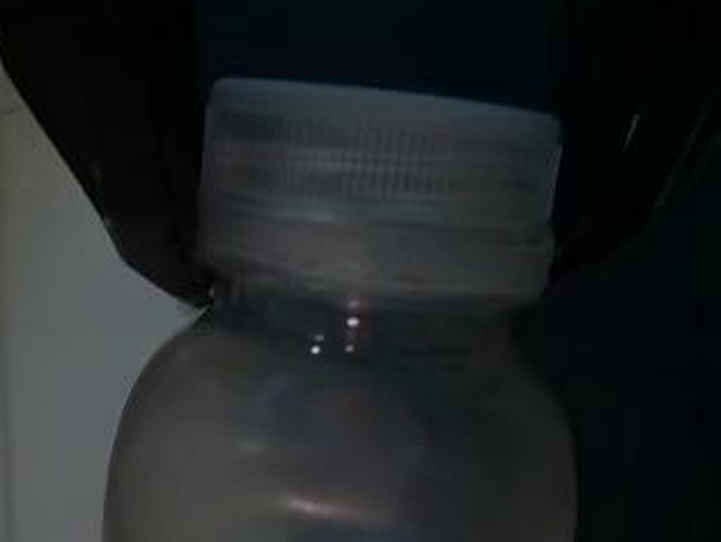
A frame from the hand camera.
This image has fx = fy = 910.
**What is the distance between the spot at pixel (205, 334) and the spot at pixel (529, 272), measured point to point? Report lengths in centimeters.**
3.1 cm

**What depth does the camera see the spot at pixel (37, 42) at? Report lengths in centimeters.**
6.5 cm

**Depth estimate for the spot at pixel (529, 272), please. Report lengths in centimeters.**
8.4 cm

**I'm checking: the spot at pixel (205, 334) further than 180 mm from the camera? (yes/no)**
no

